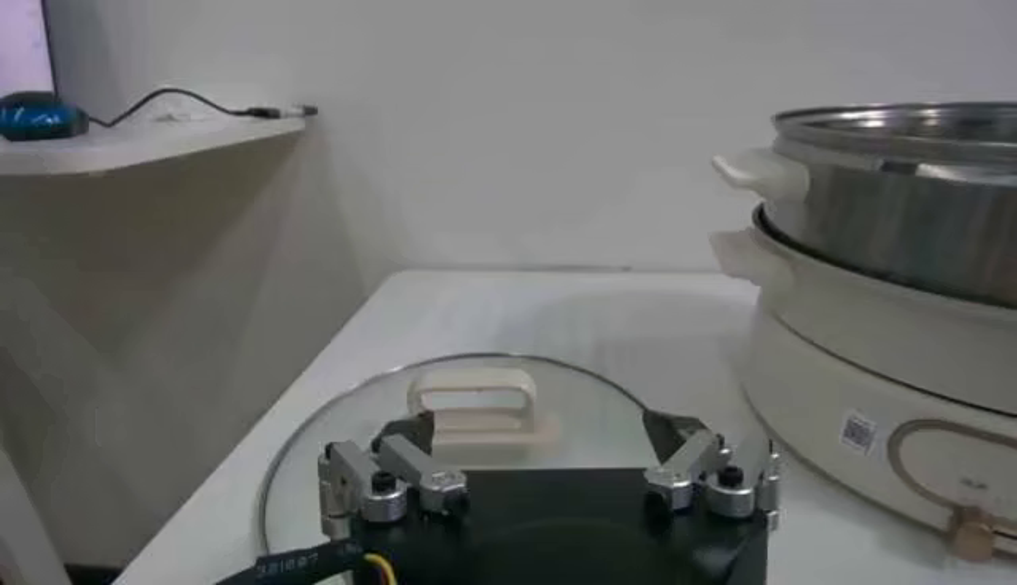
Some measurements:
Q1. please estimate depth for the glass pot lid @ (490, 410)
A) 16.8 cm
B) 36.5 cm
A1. B) 36.5 cm

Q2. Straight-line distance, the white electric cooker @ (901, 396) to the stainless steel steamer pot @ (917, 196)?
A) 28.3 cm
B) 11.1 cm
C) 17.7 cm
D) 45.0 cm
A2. B) 11.1 cm

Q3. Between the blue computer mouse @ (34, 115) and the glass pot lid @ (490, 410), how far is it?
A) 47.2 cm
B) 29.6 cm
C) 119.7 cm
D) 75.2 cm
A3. A) 47.2 cm

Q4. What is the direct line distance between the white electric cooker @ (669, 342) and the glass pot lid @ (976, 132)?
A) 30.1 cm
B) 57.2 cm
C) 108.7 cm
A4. A) 30.1 cm

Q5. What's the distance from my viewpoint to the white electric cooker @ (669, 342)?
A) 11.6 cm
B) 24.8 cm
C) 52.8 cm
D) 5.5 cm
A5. C) 52.8 cm

